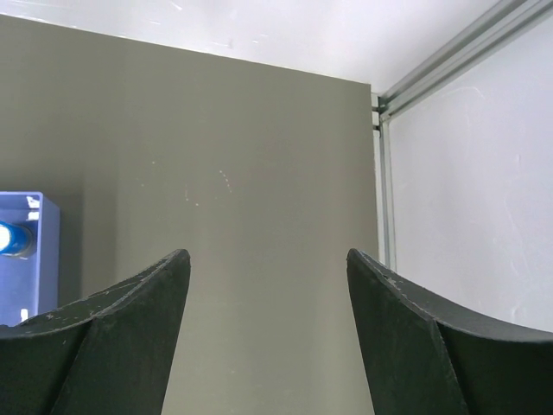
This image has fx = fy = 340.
I'm trying to tell which is farther from the camera, the point at <144, 329> or the point at <367, 357>.
a: the point at <144, 329> b: the point at <367, 357>
-> b
I'm trying to tell which is farther from the camera, the point at <350, 328> or the point at <106, 399>.
a: the point at <350, 328> b: the point at <106, 399>
-> a
I'm trying to tell which is farther from the camera, the point at <142, 321> or the point at <412, 27>.
a: the point at <412, 27> b: the point at <142, 321>
-> a
How far into the scene is the point at <134, 65>, counting from the camera?
a: 7.1 inches b: 15.4 inches
-> b
Distance between the point at <106, 399> and the point at <412, 27> please
a: 17.0 inches b: 10.3 inches
-> a
